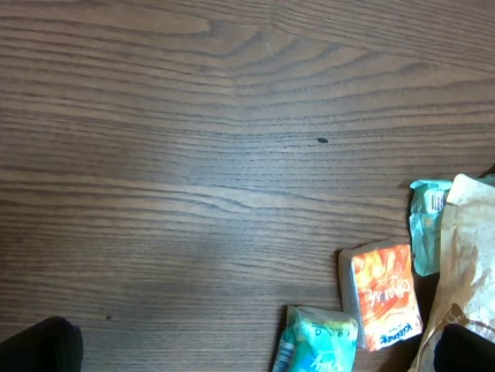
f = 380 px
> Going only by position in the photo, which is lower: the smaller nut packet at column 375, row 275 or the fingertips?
the fingertips
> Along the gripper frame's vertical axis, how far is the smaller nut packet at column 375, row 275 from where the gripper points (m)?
down 0.095 m
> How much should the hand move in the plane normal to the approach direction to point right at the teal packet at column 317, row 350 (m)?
right 0.043 m, down 0.130 m
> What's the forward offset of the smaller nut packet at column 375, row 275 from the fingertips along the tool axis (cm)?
15.7 cm
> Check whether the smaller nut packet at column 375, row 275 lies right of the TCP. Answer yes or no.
yes
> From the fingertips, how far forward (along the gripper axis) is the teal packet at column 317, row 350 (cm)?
11.8 cm
